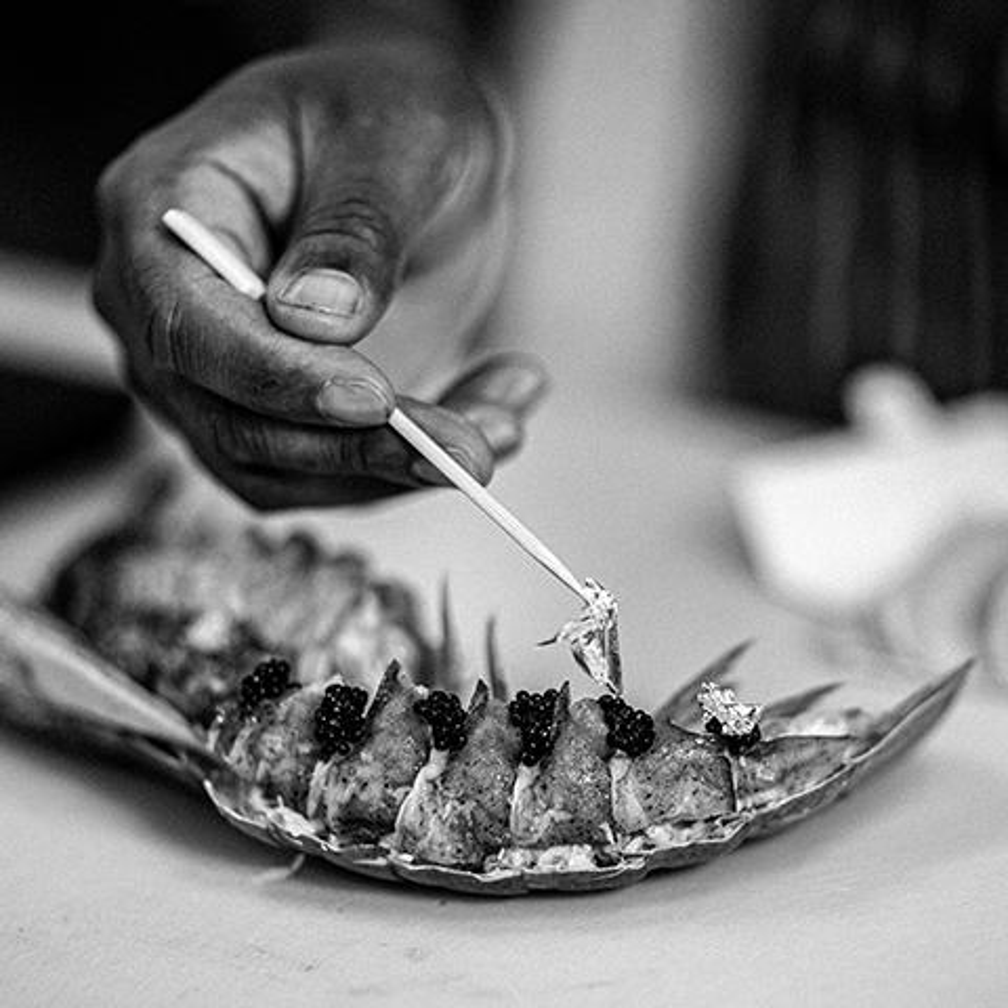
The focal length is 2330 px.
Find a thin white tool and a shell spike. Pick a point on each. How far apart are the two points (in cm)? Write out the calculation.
Thin white tool: pixel (397, 416), depth ≈ 42.3 cm
Shell spike: pixel (448, 649), depth ≈ 46.0 cm
Offset across the image ≈ 4.5 cm
Depth offset = 46.0 - 42.3 = 3.7 cm
Total distance = √(offset across the image² + depth offset²) = √(4.5² + 3.7²) = 5.8 cm
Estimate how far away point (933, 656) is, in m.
0.528
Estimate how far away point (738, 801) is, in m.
0.407
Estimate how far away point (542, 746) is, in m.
0.403
